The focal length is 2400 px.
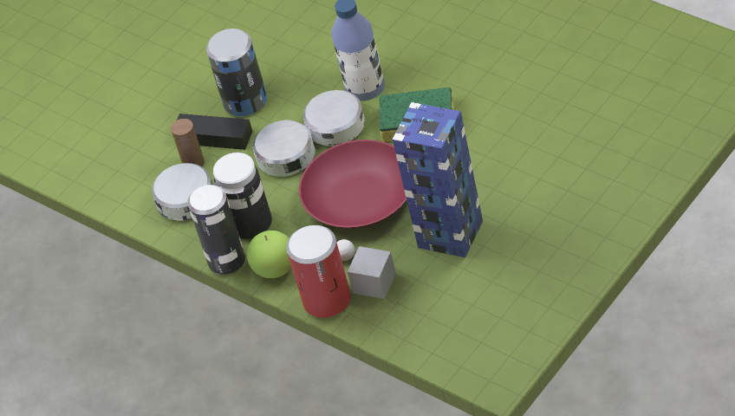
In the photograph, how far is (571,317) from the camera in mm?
3143

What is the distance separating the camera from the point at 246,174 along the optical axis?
324.7 centimetres

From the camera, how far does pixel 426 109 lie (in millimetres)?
3131

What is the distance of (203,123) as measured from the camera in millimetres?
3461

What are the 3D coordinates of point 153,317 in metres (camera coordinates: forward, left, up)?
(4.270, 0.380, -0.195)

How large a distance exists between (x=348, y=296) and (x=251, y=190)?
0.201 meters

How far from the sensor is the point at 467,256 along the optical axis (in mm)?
3242

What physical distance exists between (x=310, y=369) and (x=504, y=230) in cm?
94.7

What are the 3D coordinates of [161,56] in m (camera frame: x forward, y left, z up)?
(3.606, 0.309, 0.227)

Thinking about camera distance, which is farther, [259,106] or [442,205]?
[259,106]

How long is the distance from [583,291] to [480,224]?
0.189 m

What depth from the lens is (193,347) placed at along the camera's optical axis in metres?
4.208

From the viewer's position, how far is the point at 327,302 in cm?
318.5

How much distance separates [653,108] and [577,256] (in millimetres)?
283

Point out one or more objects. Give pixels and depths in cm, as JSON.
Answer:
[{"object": "bottle", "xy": [356, 52], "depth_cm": 339.9}, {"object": "jar", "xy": [243, 193], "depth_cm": 325.7}]

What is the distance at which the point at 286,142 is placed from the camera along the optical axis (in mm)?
3393
